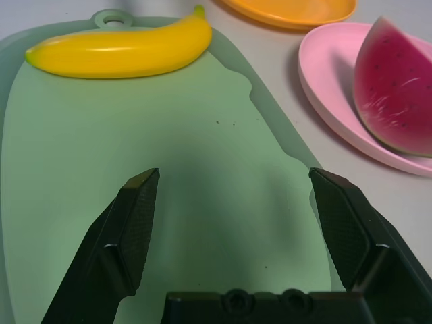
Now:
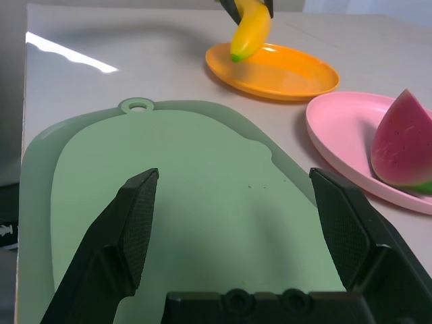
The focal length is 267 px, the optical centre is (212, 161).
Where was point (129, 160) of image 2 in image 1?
[94, 82]
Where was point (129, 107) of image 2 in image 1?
[104, 21]
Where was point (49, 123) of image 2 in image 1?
[11, 31]
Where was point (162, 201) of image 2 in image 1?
[123, 128]
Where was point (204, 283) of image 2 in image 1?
hidden
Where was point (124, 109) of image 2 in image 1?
[98, 22]
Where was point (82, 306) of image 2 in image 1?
on the gripper
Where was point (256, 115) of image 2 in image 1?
[245, 42]
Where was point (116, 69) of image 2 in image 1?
out of view
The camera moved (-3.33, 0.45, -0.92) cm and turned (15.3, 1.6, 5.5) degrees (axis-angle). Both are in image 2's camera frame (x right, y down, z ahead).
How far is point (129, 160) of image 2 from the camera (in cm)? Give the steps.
Same point in image 1: (94, 82)
Lens distortion: small
Without the rotation = (94, 82) rotated by (-15.3, -1.6, -5.5) degrees = (86, 166)
Disparity in x = 86 − 129 = -43 px
Pixels from centre = 86 − 212 = -126 px
Depth = (focal length × move right − pixels from centre × move ahead) ÷ disparity = (267 × (-3.33) − (-126) × (-0.92)) ÷ (-43) = (-889.11 − 115.92) ÷ (-43) = -1005.03 ÷ (-43) = 23.4 cm
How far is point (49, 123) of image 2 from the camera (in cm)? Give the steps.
Same point in image 1: (11, 31)
Lens distortion: small
Without the rotation = (11, 31) rotated by (-15.3, -1.6, -5.5) degrees = (8, 127)
Disparity in x = 8 − 49 = -41 px
Pixels from centre = 8 − 212 = -204 px
Depth = (focal length × move right − pixels from centre × move ahead) ÷ disparity = (267 × (-3.33) − (-204) × (-0.92)) ÷ (-41) = (-889.11 − 187.68) ÷ (-41) = -1076.79 ÷ (-41) = 26.3 cm
